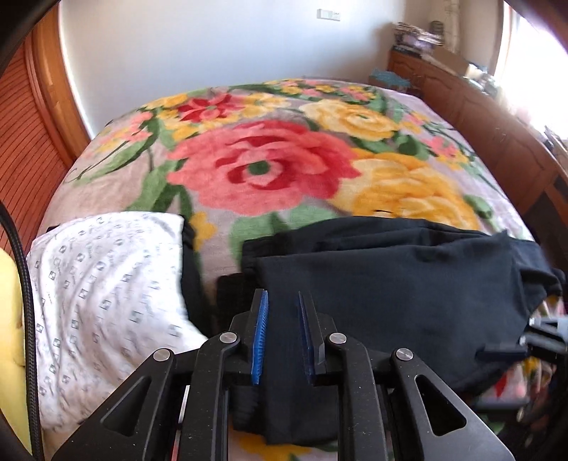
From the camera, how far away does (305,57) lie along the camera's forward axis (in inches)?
44.21

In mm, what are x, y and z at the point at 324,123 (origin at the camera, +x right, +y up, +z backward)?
(100, 267, -455)

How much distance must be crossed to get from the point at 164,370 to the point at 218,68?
1588 millimetres

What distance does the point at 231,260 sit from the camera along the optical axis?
26.9cm

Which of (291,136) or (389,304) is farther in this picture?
(291,136)

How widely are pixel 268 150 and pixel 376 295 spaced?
32.0 cm

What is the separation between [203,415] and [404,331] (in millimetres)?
198

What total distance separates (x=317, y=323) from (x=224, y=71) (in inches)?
61.86

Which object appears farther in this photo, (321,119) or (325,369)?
(321,119)

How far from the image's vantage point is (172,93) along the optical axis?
3.670ft

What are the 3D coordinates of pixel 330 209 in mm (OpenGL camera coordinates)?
(71, 43, -312)

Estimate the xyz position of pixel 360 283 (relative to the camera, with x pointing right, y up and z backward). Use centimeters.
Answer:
(7.9, -4.5, -21.0)

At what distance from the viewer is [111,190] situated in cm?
34.1

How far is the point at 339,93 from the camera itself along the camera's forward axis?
2.038 feet

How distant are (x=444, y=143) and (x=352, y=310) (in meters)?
0.602

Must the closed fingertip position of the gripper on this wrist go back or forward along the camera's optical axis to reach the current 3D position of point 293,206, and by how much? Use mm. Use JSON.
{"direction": "forward", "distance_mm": 185}

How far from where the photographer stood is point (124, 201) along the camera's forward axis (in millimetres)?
329

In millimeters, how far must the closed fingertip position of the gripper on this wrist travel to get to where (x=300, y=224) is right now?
179

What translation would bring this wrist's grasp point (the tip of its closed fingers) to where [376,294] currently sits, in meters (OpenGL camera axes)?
(0.095, -0.021, -0.071)

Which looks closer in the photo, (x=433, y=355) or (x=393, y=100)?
(x=433, y=355)

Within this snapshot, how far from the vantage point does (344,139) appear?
0.412 m

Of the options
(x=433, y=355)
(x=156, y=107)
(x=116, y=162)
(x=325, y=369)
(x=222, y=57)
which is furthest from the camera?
(x=222, y=57)

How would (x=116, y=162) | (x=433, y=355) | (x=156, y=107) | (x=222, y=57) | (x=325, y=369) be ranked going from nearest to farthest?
(x=325, y=369)
(x=433, y=355)
(x=116, y=162)
(x=156, y=107)
(x=222, y=57)

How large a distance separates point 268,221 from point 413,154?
0.370 m

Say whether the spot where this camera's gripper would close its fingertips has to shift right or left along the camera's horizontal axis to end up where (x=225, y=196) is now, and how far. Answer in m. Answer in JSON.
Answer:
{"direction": "left", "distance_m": 0.086}

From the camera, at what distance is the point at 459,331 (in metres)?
0.167

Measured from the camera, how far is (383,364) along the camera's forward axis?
6.8 centimetres
